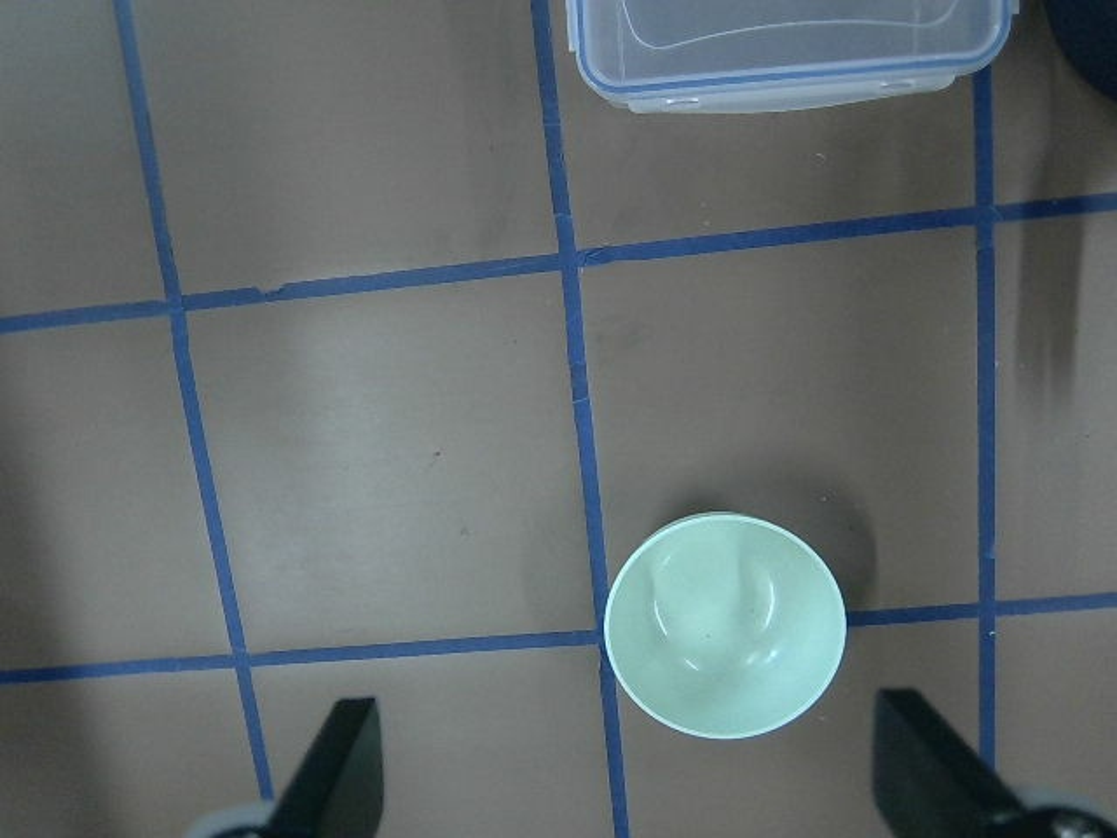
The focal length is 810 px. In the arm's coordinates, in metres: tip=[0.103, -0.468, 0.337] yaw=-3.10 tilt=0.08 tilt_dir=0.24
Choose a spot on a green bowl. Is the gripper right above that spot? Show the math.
Green bowl: pixel (723, 611)
Spot straight below the gripper: (626, 442)
Error right in the picture ≈ 0.059 m
Error up in the picture ≈ -0.110 m
Picture right, in the arm's axes = (cos(yaw), sin(yaw)) = (cos(-3.10), sin(-3.10)) = (-0.999, -0.042)
Picture up, in the arm's axes = (-sin(yaw), cos(yaw)) = (0.042, -0.999)
Move = error right * picture right + error up * picture up = 0.059 * (-0.999, -0.042) + (-0.110) * (0.042, -0.999) = (-0.064, 0.107) m
New position = tip + move = (0.103, -0.468) + (-0.064, 0.107) = (0.039, -0.361) m
Length of the move = sqrt((-0.064)^2 + 0.107^2) = 0.125 m
Lined up (within 0.02 m)? 0.125 >= 0.02, so no
